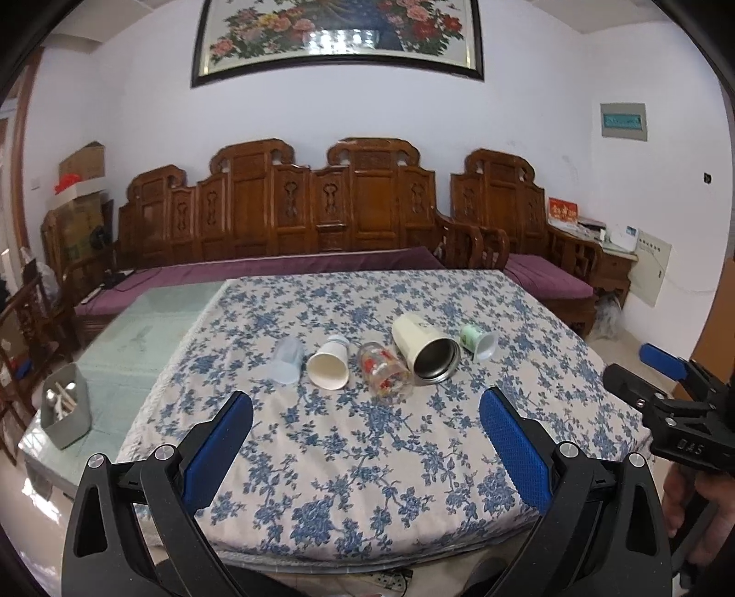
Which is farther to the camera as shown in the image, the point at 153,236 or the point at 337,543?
the point at 153,236

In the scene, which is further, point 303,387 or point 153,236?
point 153,236

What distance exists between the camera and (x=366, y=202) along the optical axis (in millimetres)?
1498

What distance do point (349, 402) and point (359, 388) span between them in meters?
0.04

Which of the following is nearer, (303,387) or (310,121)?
(303,387)

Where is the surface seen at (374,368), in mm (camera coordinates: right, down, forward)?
(11, 88, 445)

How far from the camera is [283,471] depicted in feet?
1.07

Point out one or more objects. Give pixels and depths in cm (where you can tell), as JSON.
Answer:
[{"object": "plastic cup", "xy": [287, 359], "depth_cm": 47.1}, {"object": "bin", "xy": [67, 412]}, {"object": "bench", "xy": [285, 221], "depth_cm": 149.4}, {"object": "table", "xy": [368, 482], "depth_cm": 31.9}]

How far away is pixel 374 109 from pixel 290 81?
1.782ft

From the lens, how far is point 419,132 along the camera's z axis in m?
1.40

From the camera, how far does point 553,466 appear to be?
2.46 inches

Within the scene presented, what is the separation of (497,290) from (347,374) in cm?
61.7

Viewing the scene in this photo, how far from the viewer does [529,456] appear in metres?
0.07

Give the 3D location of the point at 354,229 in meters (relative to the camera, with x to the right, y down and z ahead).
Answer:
(-0.072, -0.466, 1.529)

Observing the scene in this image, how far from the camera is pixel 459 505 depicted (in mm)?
280

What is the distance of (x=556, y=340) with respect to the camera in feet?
1.95

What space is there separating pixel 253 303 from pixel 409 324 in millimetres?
464

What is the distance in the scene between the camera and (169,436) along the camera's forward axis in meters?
0.34
